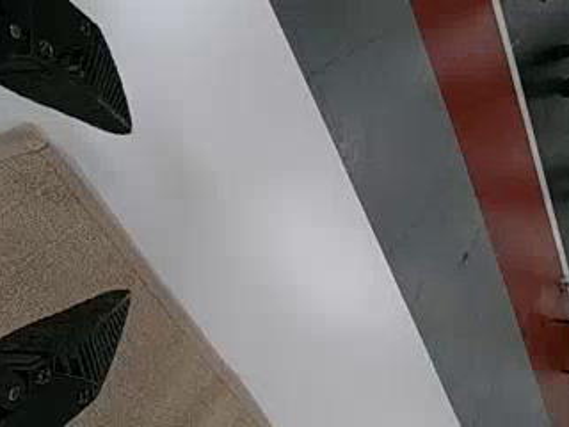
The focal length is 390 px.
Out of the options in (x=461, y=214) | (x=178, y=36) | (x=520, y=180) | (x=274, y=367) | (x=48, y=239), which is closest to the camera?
(x=48, y=239)

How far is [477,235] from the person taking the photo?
2.20 metres

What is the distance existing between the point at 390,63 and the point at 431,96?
0.34 m

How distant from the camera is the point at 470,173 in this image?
2.16 metres

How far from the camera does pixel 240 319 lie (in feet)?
1.00

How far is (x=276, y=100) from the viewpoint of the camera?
0.33 meters

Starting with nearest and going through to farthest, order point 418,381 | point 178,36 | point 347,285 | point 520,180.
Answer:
point 178,36, point 347,285, point 418,381, point 520,180

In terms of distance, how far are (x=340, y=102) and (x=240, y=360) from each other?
1.39 metres

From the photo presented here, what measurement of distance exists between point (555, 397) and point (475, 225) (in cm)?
173.9

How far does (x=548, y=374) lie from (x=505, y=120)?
186.5 cm

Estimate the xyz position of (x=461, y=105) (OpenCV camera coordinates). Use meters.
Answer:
(0.966, -0.589, 2.112)

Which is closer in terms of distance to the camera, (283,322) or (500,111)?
(283,322)

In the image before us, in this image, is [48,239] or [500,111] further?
[500,111]

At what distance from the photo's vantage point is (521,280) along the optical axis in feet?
8.35

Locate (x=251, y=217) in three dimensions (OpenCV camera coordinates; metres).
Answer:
(-0.027, 0.004, 0.312)

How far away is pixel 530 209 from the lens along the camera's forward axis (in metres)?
2.65

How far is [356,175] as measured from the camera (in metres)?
1.60

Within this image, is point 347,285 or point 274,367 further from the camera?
point 347,285

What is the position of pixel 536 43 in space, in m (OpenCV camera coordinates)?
(1.787, -1.208, 2.744)

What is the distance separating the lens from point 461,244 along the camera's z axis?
209.1 cm

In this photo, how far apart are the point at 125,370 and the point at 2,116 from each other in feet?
0.56

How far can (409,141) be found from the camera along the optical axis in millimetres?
1825

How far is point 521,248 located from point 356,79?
176.3 cm
